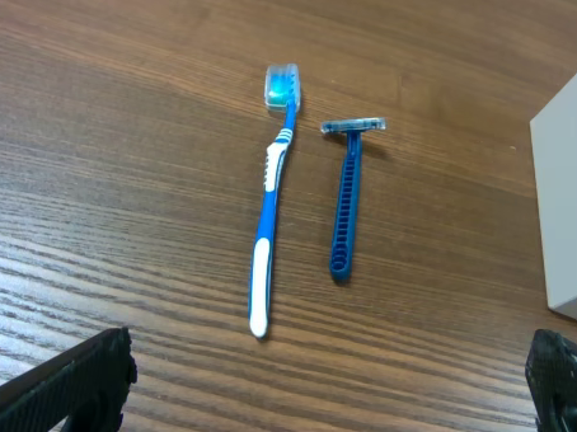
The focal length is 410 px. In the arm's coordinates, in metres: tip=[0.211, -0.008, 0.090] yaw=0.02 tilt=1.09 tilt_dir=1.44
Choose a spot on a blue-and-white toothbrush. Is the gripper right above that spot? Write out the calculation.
Blue-and-white toothbrush: at (282, 88)
Spot straight below the gripper: (258, 415)
Error right in the picture ≈ -0.008 m (as if seen from straight overhead; perspective puts the point's pixel right of the landing spot)
Error up in the picture ≈ 0.198 m
Picture right, in the arm's axes = (cos(yaw), sin(yaw)) = (cos(0.02), sin(0.02)) = (1.000, 0.020)
Picture up, in the arm's axes = (-sin(yaw), cos(yaw)) = (-0.020, 1.000)
Move = error right × picture right + error up × picture up = -0.008 × (1.000, 0.020) + 0.198 × (-0.020, 1.000) = (-0.012, 0.198) m
Goal = tip + move = (0.211, -0.008) + (-0.012, 0.198) = (0.199, 0.190) m
Length of the move = √((-0.012)² + 0.198²) = 0.198 m
Lined up (within 0.02 m)? 0.198 ≥ 0.02, so no
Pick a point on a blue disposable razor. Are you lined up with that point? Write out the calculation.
Blue disposable razor: at (352, 127)
Spot straight below the gripper: (258, 415)
Error right in the picture ≈ 0.040 m
Error up in the picture ≈ 0.173 m
Picture right, in the arm's axes = (cos(yaw), sin(yaw)) = (cos(0.02), sin(0.02)) = (1.000, 0.020)
Picture up, in the arm's axes = (-sin(yaw), cos(yaw)) = (-0.020, 1.000)
Move = error right × picture right + error up × picture up = 0.040 × (1.000, 0.020) + 0.173 × (-0.020, 1.000) = (0.037, 0.174) m
Goal = tip + move = (0.211, -0.008) + (0.037, 0.174) = (0.248, 0.166) m
Length of the move = √(0.037² + 0.174²) = 0.178 m
Lined up (within 0.02 m)? 0.178 ≥ 0.02, so no
